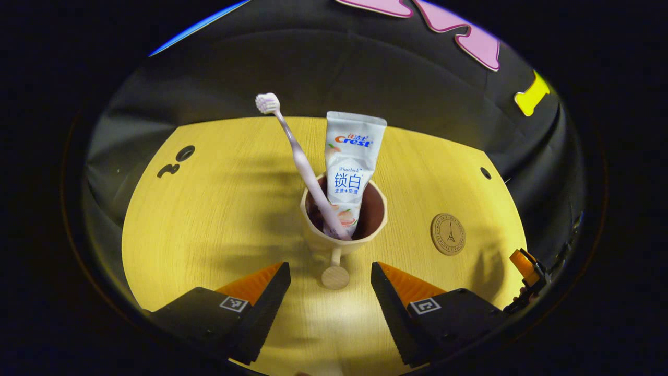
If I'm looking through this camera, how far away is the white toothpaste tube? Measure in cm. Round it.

14cm.

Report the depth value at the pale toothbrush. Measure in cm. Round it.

13cm.

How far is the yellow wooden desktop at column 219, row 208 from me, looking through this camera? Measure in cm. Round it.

21cm.

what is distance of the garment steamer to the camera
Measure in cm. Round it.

No garment steamer in view.

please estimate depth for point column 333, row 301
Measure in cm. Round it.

17cm.

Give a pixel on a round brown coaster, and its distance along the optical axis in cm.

column 448, row 234, 24cm

